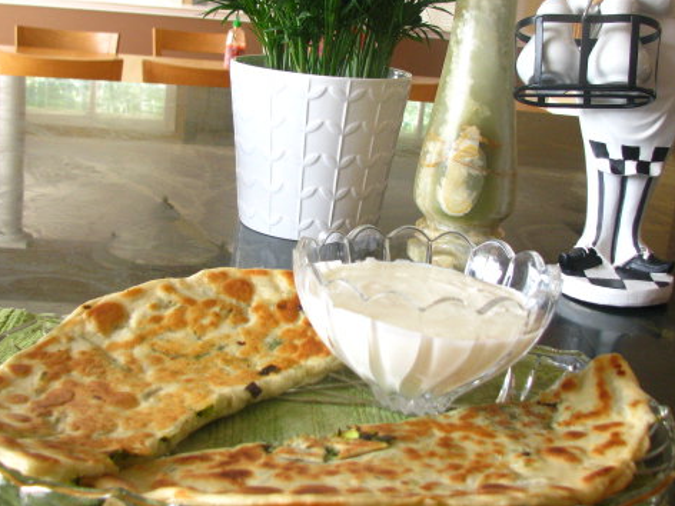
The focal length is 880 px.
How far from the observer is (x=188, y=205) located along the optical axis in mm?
1149

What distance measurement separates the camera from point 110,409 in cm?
49

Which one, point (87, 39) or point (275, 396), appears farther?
point (87, 39)

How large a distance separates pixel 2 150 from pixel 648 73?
0.98 m

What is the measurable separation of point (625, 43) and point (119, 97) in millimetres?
1384

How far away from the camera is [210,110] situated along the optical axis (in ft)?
6.22

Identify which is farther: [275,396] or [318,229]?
[318,229]

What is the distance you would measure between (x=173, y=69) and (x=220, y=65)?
819mm

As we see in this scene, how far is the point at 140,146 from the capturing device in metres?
1.48

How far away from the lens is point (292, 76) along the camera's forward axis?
883 mm

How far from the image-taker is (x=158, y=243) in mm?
982

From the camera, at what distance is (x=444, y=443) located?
1.56 ft

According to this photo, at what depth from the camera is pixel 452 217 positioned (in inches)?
33.3

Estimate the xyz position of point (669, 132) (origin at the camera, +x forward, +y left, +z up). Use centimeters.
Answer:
(80, -30, 11)

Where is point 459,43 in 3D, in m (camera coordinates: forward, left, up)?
(0.83, -0.12, 0.20)

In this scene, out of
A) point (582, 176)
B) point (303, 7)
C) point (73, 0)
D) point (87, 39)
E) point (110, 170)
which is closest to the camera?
point (303, 7)

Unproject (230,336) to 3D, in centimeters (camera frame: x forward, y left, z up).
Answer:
(61, 7, -6)

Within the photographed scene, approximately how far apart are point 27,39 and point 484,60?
3283 millimetres

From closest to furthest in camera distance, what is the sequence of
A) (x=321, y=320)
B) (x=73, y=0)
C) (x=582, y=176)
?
(x=321, y=320) → (x=582, y=176) → (x=73, y=0)

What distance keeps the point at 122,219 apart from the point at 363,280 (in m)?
0.53

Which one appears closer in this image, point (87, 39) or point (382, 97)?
point (382, 97)

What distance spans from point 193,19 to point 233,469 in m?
5.71

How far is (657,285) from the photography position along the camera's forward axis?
33.9 inches
